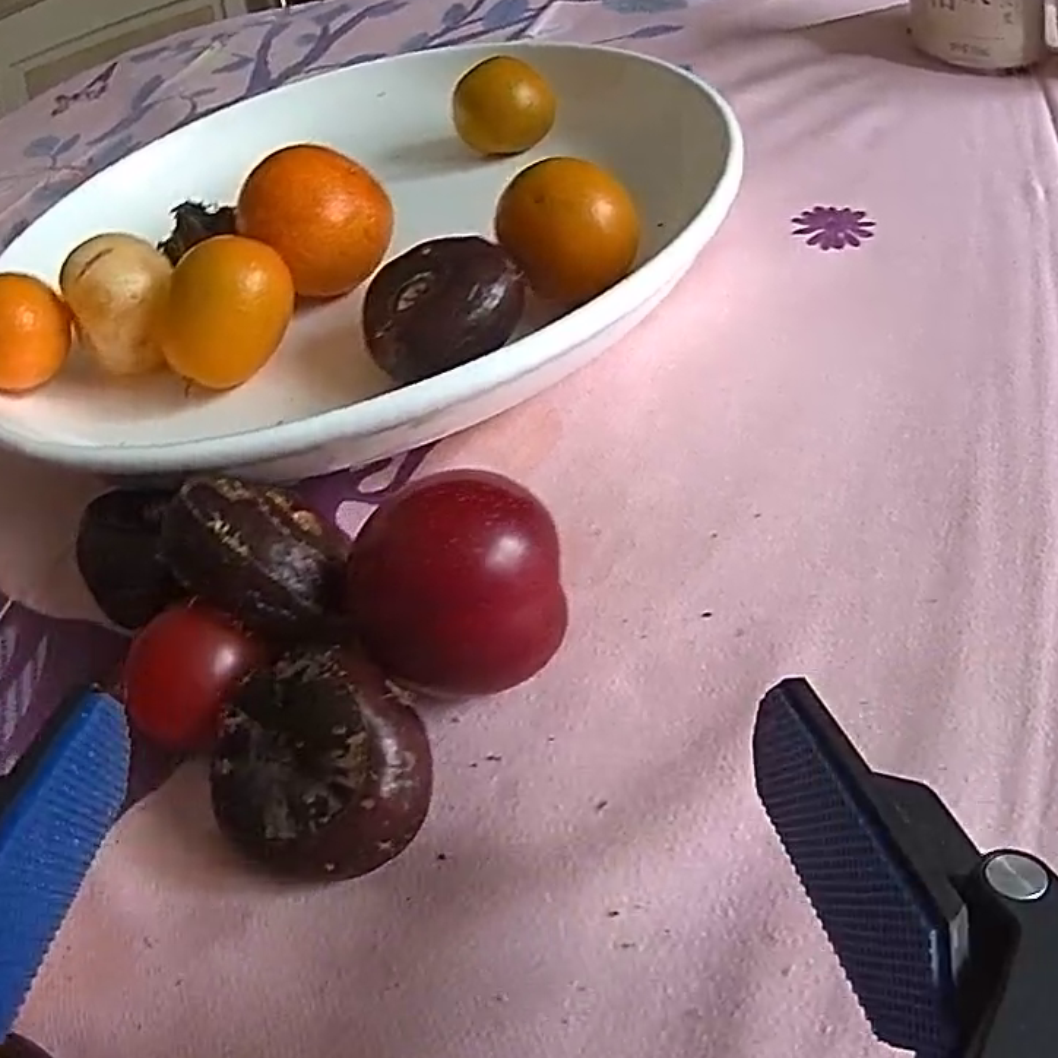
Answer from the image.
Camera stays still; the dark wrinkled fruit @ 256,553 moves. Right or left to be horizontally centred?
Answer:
Right
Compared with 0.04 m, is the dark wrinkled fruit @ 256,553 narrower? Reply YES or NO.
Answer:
YES
